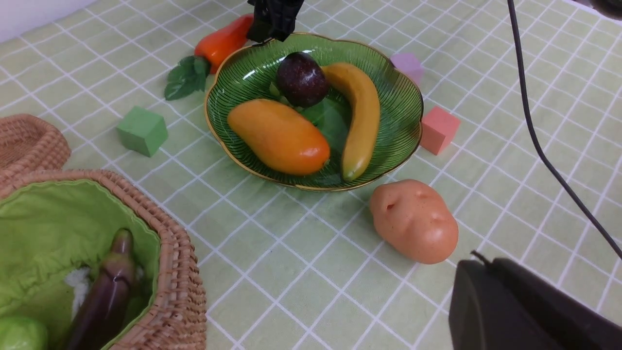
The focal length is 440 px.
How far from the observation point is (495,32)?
0.703m

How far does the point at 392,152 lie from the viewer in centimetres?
49.6

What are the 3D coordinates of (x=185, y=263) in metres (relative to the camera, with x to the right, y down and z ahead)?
(-0.083, 0.054, 0.285)

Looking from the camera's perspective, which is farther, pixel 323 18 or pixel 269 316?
pixel 323 18

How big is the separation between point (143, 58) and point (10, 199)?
0.345 meters

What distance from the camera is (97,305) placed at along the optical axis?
319 mm

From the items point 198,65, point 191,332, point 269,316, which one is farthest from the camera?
point 198,65

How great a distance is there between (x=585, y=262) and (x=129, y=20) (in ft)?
2.194

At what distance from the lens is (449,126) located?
509 millimetres

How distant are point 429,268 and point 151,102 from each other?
0.384m

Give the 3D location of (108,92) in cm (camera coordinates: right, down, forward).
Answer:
(-26.0, -11.1, 55.6)

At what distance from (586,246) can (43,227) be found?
1.668 ft

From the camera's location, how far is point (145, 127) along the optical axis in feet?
1.563

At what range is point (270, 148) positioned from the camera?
448mm

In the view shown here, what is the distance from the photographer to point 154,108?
54.4 centimetres

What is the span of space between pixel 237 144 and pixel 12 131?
226 mm

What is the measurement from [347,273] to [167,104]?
1.018 ft

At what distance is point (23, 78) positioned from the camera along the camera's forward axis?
0.560 metres

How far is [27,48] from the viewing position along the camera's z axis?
59.8 centimetres

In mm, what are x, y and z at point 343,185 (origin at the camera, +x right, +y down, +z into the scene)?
(30, 6, 466)

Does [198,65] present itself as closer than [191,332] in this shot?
No

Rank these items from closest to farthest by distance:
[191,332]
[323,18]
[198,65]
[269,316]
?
1. [191,332]
2. [269,316]
3. [198,65]
4. [323,18]

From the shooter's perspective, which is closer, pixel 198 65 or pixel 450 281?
pixel 450 281
